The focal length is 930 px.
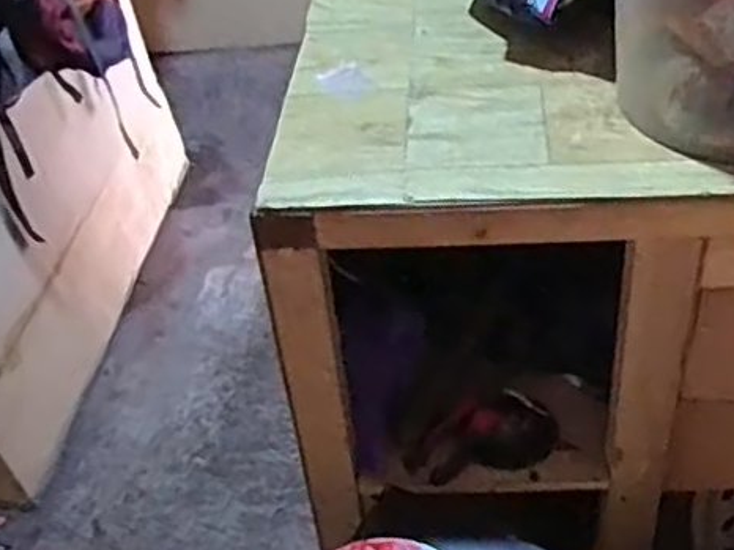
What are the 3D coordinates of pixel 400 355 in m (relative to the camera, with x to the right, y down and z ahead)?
(0.034, 0.077, 0.900)

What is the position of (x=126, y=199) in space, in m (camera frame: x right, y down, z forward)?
(-0.575, -0.184, 2.283)

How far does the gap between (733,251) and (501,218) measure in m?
0.175

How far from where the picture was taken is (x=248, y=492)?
1.865 m

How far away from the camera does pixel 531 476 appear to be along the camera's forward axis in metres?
0.873

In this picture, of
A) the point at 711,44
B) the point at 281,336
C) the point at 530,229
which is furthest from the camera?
the point at 281,336

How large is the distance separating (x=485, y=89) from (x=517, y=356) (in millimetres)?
277

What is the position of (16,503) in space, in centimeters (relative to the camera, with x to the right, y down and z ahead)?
(-68.1, 44.6, 186.9)

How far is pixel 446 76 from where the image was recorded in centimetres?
82.0

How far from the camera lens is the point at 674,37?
2.116 feet

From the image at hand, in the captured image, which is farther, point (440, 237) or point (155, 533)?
point (155, 533)

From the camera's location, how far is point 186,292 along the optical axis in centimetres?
232.0

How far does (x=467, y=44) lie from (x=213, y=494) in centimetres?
125.7

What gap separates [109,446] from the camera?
1.975 metres

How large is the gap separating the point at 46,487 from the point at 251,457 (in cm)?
40.5

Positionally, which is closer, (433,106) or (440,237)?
(440,237)

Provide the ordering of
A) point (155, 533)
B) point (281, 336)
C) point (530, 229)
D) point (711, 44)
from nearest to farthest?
point (711, 44) → point (530, 229) → point (281, 336) → point (155, 533)

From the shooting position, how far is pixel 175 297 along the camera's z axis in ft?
7.628

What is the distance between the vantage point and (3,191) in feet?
5.965

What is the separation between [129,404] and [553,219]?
1.545 metres

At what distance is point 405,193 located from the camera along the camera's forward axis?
2.308 feet

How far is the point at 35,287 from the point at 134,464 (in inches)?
16.44
